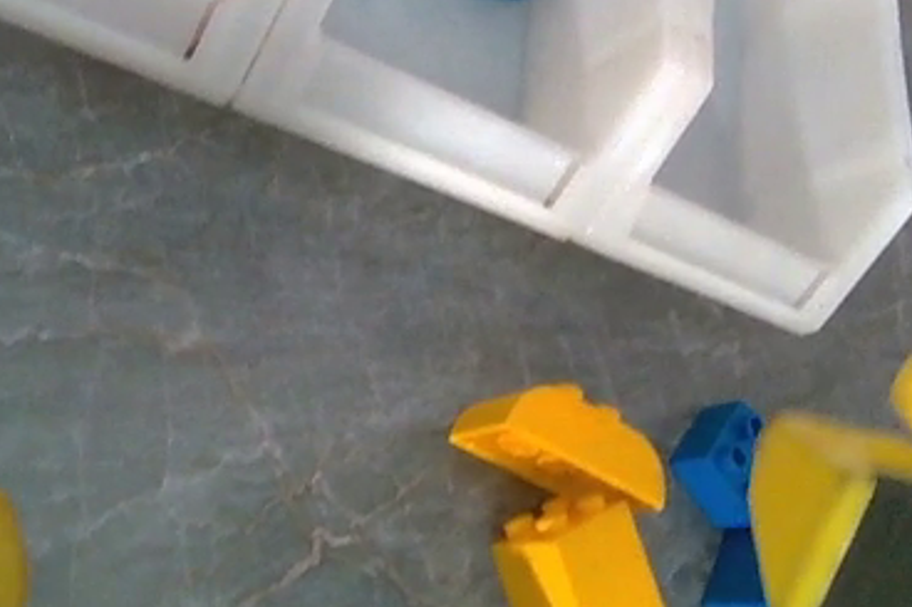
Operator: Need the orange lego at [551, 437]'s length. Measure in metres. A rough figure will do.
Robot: 0.06 metres
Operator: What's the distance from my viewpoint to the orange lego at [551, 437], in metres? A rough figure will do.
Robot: 0.29 metres
